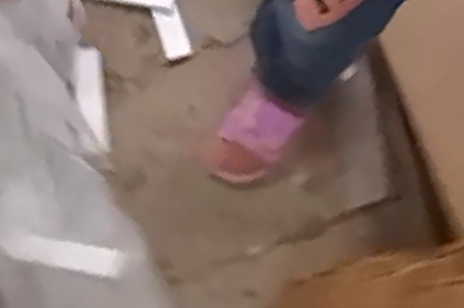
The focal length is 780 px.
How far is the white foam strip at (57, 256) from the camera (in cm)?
109.6
